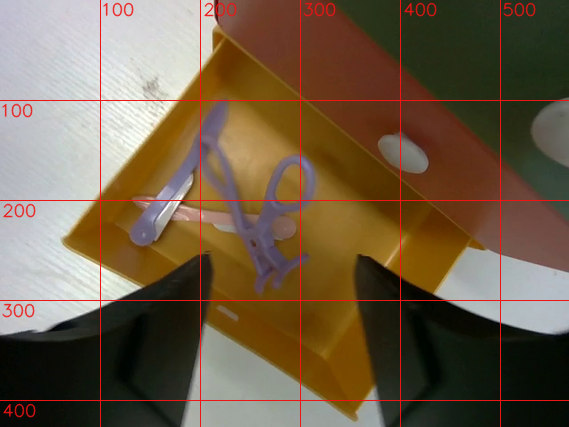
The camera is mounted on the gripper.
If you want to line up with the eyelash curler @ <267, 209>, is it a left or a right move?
left
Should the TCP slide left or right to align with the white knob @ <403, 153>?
right
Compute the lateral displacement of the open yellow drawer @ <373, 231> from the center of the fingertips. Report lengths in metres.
0.068 metres to the right
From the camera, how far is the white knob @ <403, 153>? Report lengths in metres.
0.138 metres
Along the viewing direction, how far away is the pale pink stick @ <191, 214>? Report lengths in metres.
0.230 metres
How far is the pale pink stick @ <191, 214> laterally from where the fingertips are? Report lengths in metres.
0.060 metres to the left
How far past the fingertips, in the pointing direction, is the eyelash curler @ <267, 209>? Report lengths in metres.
0.078 metres
